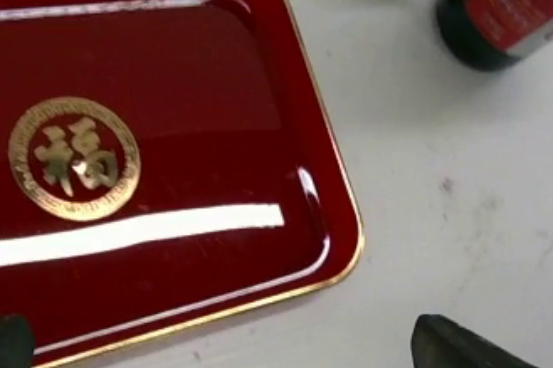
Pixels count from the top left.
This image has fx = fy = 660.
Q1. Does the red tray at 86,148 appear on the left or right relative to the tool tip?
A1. left

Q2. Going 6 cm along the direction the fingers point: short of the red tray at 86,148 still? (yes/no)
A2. yes

